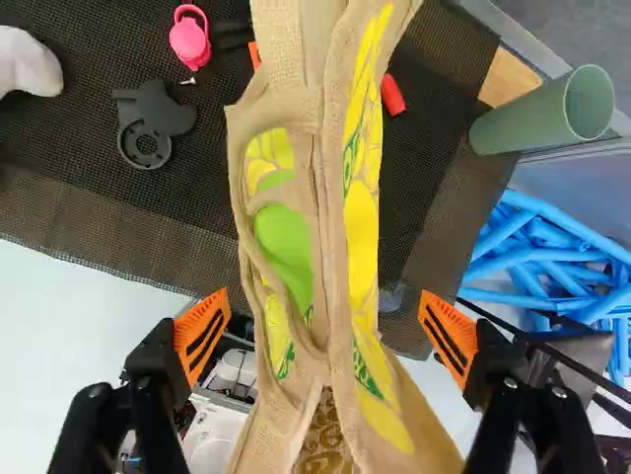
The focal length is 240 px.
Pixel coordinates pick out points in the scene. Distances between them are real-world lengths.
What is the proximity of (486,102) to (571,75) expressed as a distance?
0.17 metres

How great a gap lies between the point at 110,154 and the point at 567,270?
5.670 ft

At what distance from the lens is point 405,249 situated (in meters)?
0.44

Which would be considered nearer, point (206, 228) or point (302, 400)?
point (302, 400)

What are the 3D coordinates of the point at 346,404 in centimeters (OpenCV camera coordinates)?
(1.2, 9.1, 13.5)

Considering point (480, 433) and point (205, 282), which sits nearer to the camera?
point (480, 433)

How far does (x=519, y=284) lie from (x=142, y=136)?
154.8 centimetres

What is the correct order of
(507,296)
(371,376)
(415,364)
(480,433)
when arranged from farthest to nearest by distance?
(415,364) → (507,296) → (371,376) → (480,433)

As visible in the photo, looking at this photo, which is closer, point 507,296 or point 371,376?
point 371,376

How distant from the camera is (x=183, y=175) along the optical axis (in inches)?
14.28

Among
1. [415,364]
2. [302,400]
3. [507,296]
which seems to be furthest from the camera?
[415,364]

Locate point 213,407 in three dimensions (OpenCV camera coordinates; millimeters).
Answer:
(-238, 343, 497)

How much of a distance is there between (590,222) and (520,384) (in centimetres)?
143.5

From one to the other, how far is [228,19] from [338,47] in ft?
1.12

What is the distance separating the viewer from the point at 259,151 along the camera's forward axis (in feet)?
1.01

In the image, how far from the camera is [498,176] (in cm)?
44.6

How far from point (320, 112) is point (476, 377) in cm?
14.9

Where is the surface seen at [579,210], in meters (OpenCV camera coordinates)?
(1.069, -0.150, 0.961)

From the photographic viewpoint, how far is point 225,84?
1.142 ft

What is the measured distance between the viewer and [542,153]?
2.269 ft

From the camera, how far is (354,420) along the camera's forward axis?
0.14 meters

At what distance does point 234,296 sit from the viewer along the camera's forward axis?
0.41 metres

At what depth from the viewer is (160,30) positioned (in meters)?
0.32
